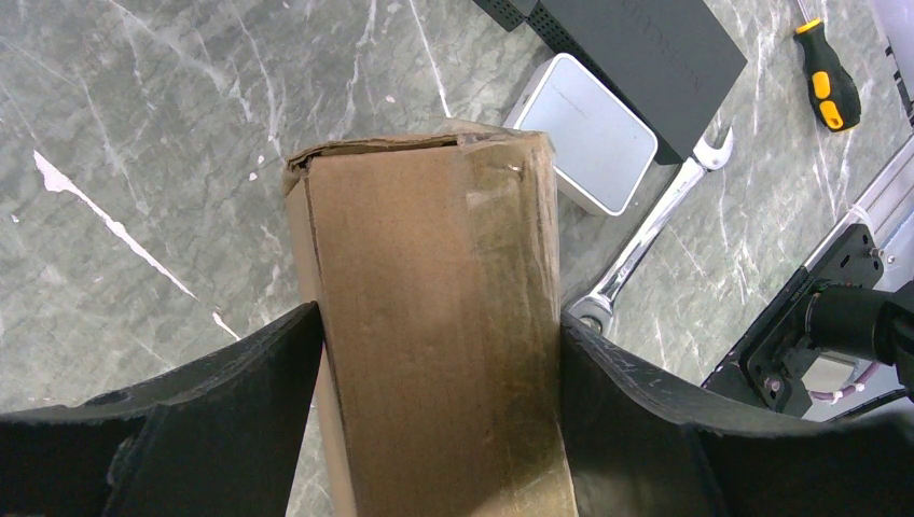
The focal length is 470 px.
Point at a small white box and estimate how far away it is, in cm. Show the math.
Pixel: (604, 142)
Opposite edges: (527, 86), (635, 188)
Apparent span = sqrt((635 - 527)^2 + (188 - 86)^2) = 149 px
Physical span: about 10.6 cm
Depth = focal length * physical span / apparent span = 470 * 10.6 / 149 = 33.4 cm
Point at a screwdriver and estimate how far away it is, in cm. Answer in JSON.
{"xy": [832, 88], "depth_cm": 39.8}
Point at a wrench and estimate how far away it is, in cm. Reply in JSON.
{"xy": [592, 309], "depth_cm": 35.0}
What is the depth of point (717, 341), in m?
0.41
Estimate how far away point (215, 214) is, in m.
0.26
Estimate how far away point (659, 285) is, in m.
0.38
